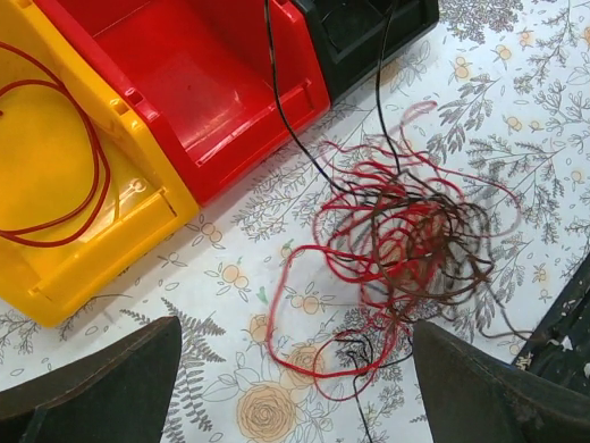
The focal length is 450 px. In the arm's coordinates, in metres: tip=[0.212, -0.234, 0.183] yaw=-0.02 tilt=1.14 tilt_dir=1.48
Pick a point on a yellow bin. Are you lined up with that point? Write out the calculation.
Yellow bin: at (26, 175)
Going straight down, the gripper lands at: (265, 363)
Gap right in the picture ≈ -0.172 m
Gap up in the picture ≈ 0.127 m
Picture right, in the arm's axes = (cos(yaw), sin(yaw)) = (cos(-0.02), sin(-0.02)) = (1.000, -0.020)
Picture up, in the arm's axes = (-sin(yaw), cos(yaw)) = (0.020, 1.000)
Move = gap right × picture right + gap up × picture up = -0.172 × (1.000, -0.020) + 0.127 × (0.020, 1.000) = (-0.169, 0.130) m
New position = tip + move = (0.212, -0.234) + (-0.169, 0.130) = (0.043, -0.104) m
Length of the move = √((-0.169)² + 0.130²) = 0.213 m
Lined up (within 0.02 m)? 0.213 ≥ 0.02, so no
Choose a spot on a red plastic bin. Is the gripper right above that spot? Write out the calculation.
Red plastic bin: at (187, 61)
Going straight down, the gripper lands at: (265, 363)
Gap right in the picture ≈ -0.068 m
Gap up in the picture ≈ 0.229 m
Picture right, in the arm's axes = (cos(yaw), sin(yaw)) = (cos(-0.02), sin(-0.02)) = (1.000, -0.020)
Picture up, in the arm's axes = (-sin(yaw), cos(yaw)) = (0.020, 1.000)
Move = gap right × picture right + gap up × picture up = -0.068 × (1.000, -0.020) + 0.229 × (0.020, 1.000) = (-0.063, 0.230) m
New position = tip + move = (0.212, -0.234) + (-0.063, 0.230) = (0.149, -0.004) m
Length of the move = √((-0.063)² + 0.230²) = 0.238 m
Lined up (within 0.02 m)? 0.238 ≥ 0.02, so no
